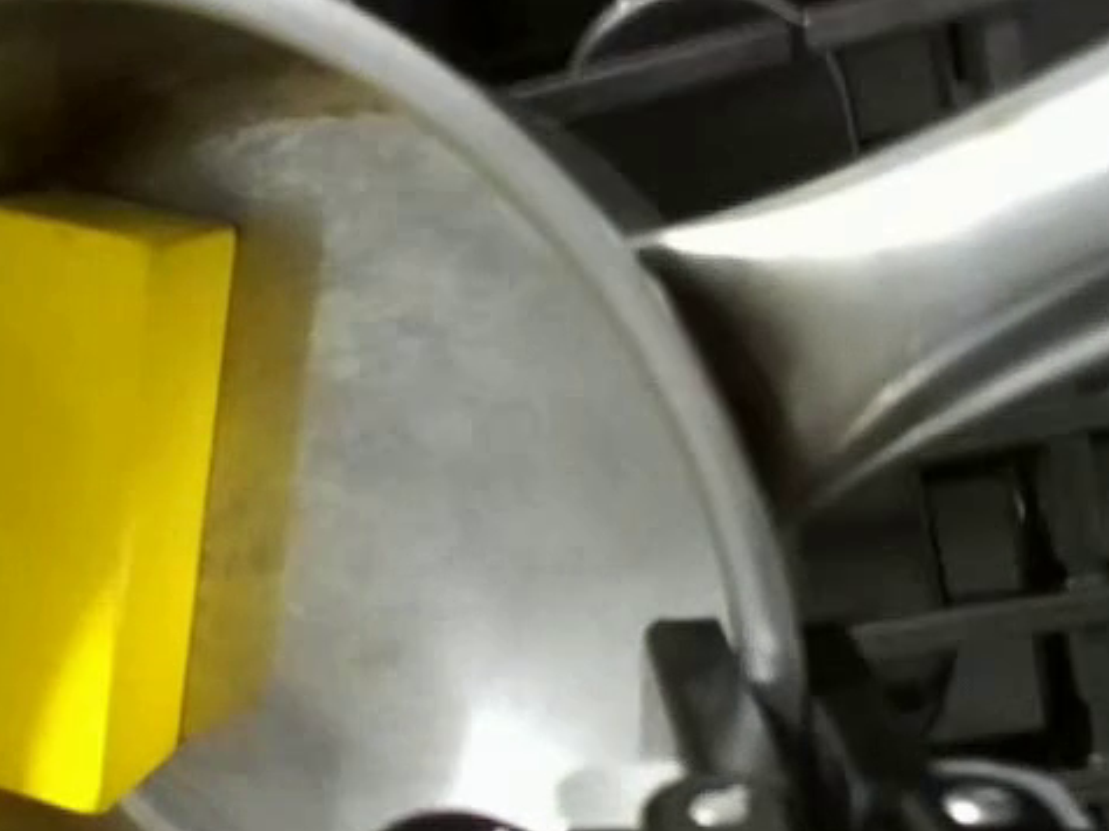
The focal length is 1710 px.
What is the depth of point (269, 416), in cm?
22.6
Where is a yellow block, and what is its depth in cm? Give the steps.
Location: (75, 505)
Edges: (46, 803), (106, 206)
Apparent size = √((106 − 46)² + (803 − 206)²) = 600 px
Actual size ≈ 8.2 cm
Depth = focal length × actual size / apparent size = 1710 × 8.2 / 600 = 23.4 cm
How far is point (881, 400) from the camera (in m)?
0.170
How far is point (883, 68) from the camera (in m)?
0.402
